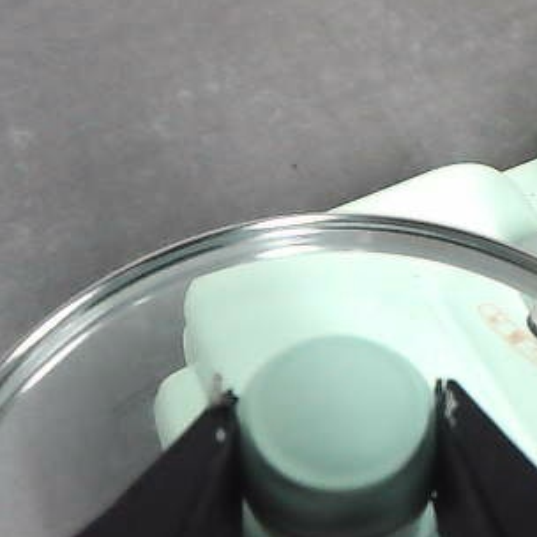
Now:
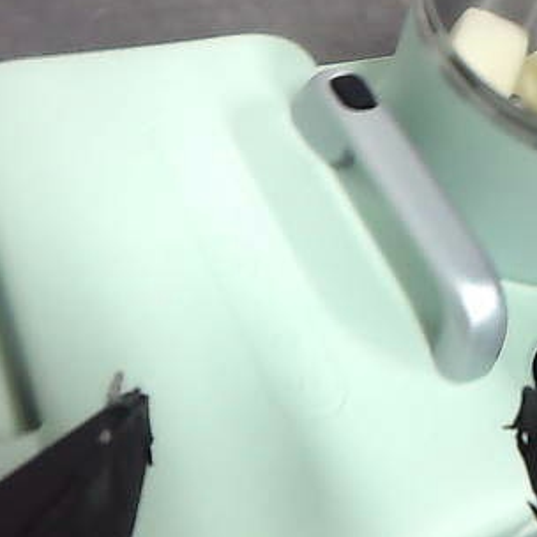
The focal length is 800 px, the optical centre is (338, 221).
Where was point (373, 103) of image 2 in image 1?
out of view
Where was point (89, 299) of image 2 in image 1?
hidden
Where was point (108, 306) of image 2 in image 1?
hidden
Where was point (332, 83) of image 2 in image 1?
out of view
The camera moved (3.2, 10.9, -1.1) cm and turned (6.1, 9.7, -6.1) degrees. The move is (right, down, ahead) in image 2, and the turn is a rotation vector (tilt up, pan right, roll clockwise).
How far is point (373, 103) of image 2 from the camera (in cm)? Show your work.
In image 1: out of view, so can't triangulate
Depth ≈ 32.2 cm
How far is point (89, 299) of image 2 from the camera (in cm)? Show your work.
In image 1: hidden, so can't triangulate
Depth ≈ 28.1 cm
